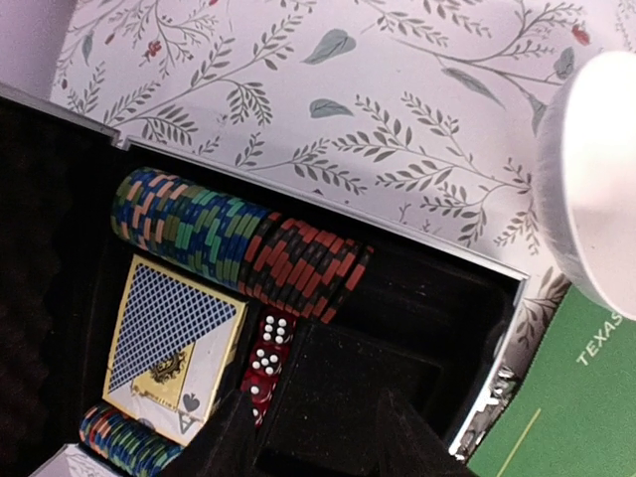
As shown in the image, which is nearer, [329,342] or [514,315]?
[514,315]

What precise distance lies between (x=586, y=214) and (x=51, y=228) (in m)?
0.277

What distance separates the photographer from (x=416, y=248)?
139 mm

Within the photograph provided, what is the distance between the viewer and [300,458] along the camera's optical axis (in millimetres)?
166

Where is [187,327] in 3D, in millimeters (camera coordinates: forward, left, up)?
(151, 61, -45)

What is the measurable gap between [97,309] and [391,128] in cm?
17.8

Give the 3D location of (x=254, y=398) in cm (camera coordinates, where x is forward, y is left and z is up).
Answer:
(15.5, 3.0, -8.3)

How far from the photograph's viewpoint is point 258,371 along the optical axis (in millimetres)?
154

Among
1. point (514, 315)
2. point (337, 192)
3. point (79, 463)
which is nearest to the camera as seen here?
point (514, 315)

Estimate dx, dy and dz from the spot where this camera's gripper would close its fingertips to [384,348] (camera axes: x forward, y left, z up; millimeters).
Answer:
(54, -31, -1)

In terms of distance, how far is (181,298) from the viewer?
15.2 cm

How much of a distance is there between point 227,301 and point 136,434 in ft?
0.331

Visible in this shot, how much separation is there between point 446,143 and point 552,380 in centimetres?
14.9

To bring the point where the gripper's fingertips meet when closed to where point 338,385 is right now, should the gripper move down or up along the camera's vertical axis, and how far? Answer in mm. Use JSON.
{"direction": "down", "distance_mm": 27}

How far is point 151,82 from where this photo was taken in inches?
7.19

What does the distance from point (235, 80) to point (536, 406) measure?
0.844 feet

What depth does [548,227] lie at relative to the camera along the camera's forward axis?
11.6 centimetres

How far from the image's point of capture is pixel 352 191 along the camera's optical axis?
6.66 inches

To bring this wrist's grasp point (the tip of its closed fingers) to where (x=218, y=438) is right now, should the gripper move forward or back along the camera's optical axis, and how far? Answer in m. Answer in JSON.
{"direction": "back", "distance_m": 0.029}

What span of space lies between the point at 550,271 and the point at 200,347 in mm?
188

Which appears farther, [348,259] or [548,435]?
[548,435]

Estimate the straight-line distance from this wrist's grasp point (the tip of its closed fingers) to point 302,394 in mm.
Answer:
80

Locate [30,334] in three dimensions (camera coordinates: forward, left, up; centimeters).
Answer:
(12.8, 14.9, -5.2)

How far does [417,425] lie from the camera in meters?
0.070

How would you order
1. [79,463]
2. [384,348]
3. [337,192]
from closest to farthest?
[384,348], [337,192], [79,463]

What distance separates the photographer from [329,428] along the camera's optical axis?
0.539 feet

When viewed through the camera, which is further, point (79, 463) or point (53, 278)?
point (79, 463)
